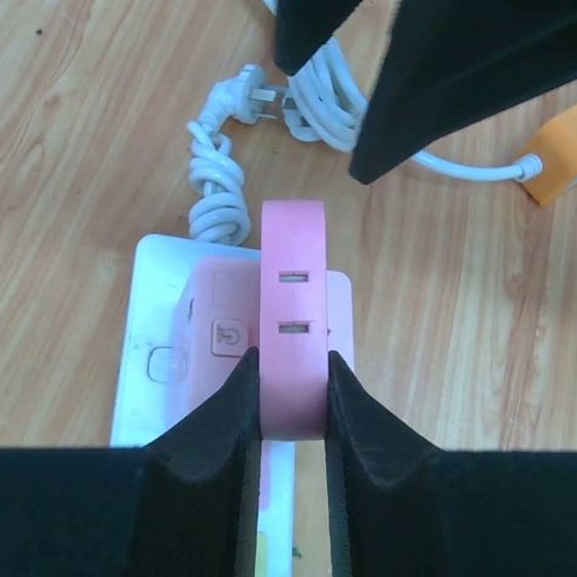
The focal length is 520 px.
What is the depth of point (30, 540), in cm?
3.1
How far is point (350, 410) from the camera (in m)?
0.098
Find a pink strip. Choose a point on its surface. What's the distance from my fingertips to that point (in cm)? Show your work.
Where the fingertips would meet: at (297, 358), depth ≈ 14.9 cm
Pink strip: at (292, 267), depth ≈ 12.6 cm
Ahead = object depth - fingertip depth = 12.6 - 14.9 = -2.3 cm
Right of the fingertips ≈ -0.1 cm
Down from the fingertips ≈ -2.5 cm
Total distance = √(ahead² + right² + down²) = √((-2.3)² + (-0.1)² + (-2.5)²) = 3.4 cm
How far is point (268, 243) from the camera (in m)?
0.128
